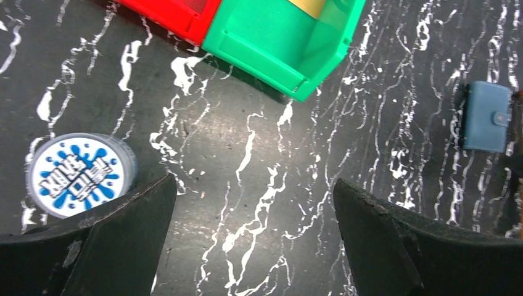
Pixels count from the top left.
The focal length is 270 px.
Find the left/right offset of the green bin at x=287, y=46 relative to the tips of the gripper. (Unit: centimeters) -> 3.9cm right
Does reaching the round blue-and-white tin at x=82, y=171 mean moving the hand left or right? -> left
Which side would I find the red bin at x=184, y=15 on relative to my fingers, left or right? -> left
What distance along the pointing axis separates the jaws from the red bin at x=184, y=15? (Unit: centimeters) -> 16.3cm
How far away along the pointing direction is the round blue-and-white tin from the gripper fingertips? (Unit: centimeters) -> 2.9cm
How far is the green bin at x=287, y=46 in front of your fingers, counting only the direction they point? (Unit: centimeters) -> 21.3cm
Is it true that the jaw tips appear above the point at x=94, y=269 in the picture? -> yes
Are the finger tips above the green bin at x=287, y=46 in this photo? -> no
